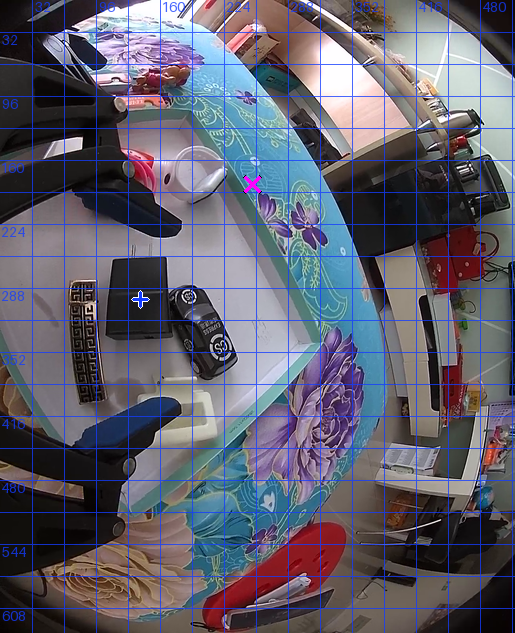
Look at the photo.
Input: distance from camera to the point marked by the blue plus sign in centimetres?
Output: 14.3
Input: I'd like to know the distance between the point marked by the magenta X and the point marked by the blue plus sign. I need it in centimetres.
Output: 19.4
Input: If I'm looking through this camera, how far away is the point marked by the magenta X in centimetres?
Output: 25.2
